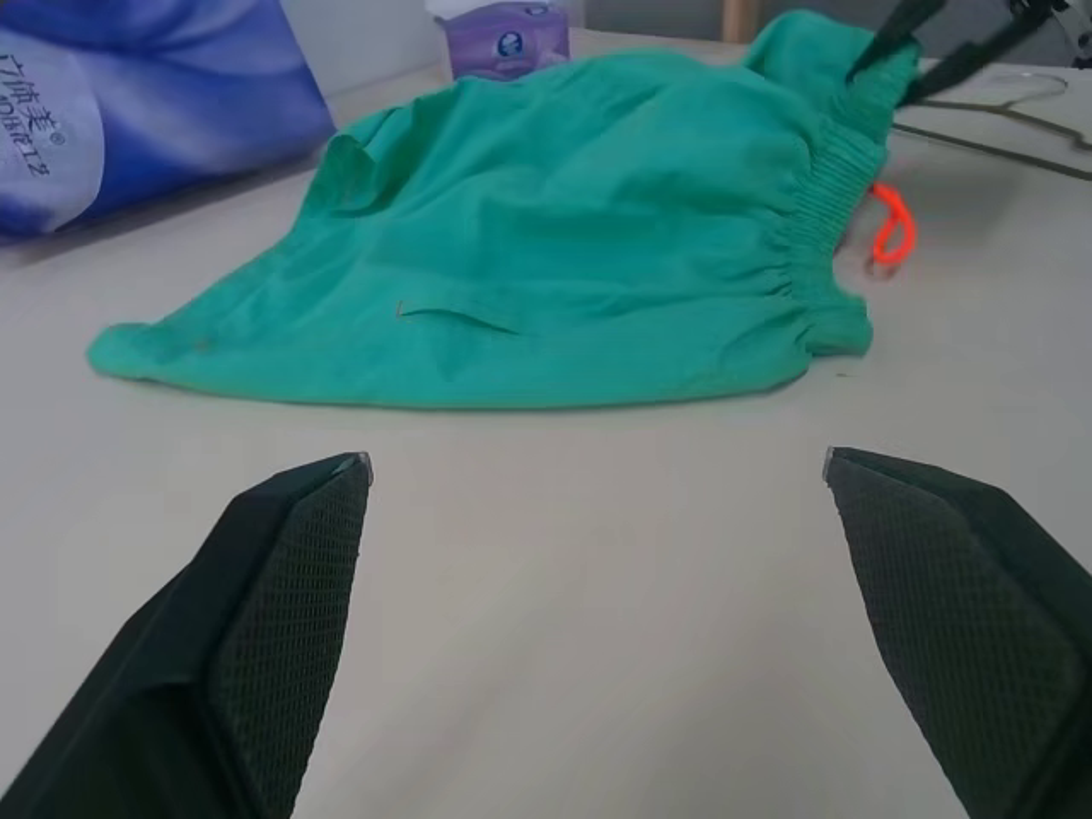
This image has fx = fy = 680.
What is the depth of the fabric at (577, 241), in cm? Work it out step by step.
Physical span ~ 37.0 cm
Edge pixels: (96, 339), (869, 183)
Span in pixels = sqrt((869 - 96)**2 + (339 - 183)**2) = 789 px
Depth = focal length * physical span / span in pixels = 680 * 37.0 / 789 = 31.9 cm
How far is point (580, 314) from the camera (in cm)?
28.8
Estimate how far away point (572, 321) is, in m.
0.29
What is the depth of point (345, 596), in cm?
9.2
